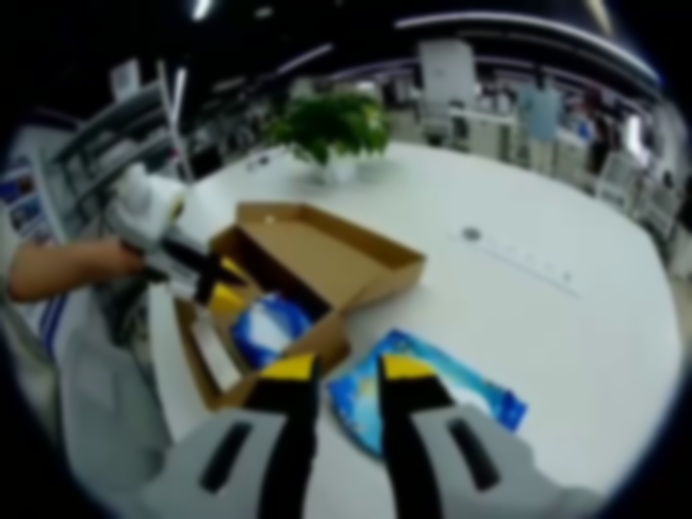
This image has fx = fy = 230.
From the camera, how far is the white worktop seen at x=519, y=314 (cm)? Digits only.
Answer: 24.3
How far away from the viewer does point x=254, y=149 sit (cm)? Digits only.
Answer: 473.3
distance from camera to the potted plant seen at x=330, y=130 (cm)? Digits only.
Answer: 54.3
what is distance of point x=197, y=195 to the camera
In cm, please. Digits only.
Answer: 99.6
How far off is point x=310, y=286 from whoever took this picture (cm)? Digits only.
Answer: 23.4
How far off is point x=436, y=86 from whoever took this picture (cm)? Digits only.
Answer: 393.6
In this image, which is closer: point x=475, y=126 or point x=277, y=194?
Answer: point x=277, y=194
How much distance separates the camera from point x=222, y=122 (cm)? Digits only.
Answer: 464.1
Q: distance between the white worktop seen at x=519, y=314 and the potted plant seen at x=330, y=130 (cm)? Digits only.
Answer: 58.6
